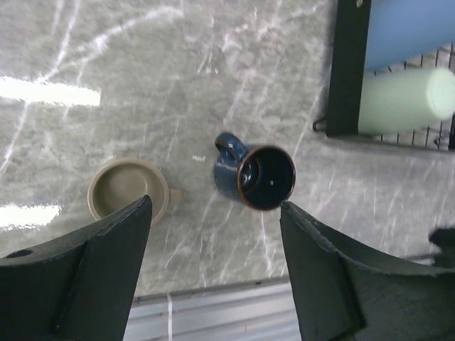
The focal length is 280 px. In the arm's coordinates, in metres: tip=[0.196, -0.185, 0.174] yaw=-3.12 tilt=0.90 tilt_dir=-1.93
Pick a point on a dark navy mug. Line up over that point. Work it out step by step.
Dark navy mug: pixel (254, 175)
Going straight down, the gripper lands at: (166, 183)
Gap right in the picture ≈ 0.111 m
Gap up in the picture ≈ 0.003 m
Picture right, in the arm's axes = (cos(yaw), sin(yaw)) = (cos(-3.12), sin(-3.12)) = (-1.000, -0.022)
Picture up, in the arm's axes = (-sin(yaw), cos(yaw)) = (0.022, -1.000)
Move = gap right × picture right + gap up × picture up = 0.111 × (-1.000, -0.022) + 0.003 × (0.022, -1.000) = (-0.111, -0.005) m
New position = tip + move = (0.196, -0.185) + (-0.111, -0.005) = (0.085, -0.190) m
Distance to move = √((-0.111)² + (-0.005)²) = 0.111 m
Already lined up (within 0.02 m)? 0.111 ≥ 0.02, so no
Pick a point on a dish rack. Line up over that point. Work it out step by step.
Dish rack: pixel (338, 122)
Going straight down, the gripper lands at: (166, 183)
Gap right in the picture ≈ 0.205 m
Gap up in the picture ≈ 0.068 m
Picture right, in the arm's axes = (cos(yaw), sin(yaw)) = (cos(-3.12), sin(-3.12)) = (-1.000, -0.022)
Picture up, in the arm's axes = (-sin(yaw), cos(yaw)) = (0.022, -1.000)
Move = gap right × picture right + gap up × picture up = 0.205 × (-1.000, -0.022) + 0.068 × (0.022, -1.000) = (-0.204, -0.073) m
New position = tip + move = (0.196, -0.185) + (-0.204, -0.073) = (-0.008, -0.258) m
Distance to move = √((-0.204)² + (-0.073)²) = 0.217 m
Already lined up (within 0.02 m)? 0.217 ≥ 0.02, so no
